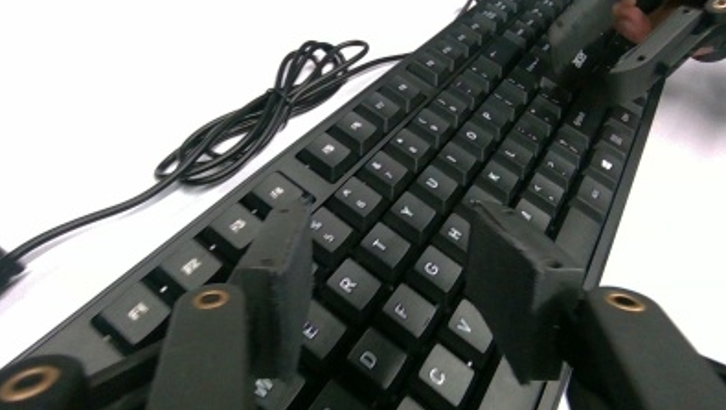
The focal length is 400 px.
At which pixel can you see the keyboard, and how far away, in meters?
[443, 197], 0.157 meters

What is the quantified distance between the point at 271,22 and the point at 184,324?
22.0cm

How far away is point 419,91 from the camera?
192 mm

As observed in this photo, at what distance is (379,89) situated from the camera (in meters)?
0.188

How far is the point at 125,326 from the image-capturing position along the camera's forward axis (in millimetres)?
106

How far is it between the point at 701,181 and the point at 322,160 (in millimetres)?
216

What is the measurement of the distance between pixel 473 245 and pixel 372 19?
8.17 inches

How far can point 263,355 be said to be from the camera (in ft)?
0.241

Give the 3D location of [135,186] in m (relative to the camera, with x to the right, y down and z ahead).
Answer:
(-0.090, -0.007, 0.156)

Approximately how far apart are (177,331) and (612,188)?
191 mm

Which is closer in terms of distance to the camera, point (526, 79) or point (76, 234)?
point (76, 234)

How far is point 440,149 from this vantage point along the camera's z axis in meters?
0.180

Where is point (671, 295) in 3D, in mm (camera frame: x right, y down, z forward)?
(135, 40, 176)

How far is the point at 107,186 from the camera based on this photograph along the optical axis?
0.154 meters

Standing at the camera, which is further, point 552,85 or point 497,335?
point 552,85

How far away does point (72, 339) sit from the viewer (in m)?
0.105

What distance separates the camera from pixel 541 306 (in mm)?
71

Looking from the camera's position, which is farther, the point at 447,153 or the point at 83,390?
the point at 447,153
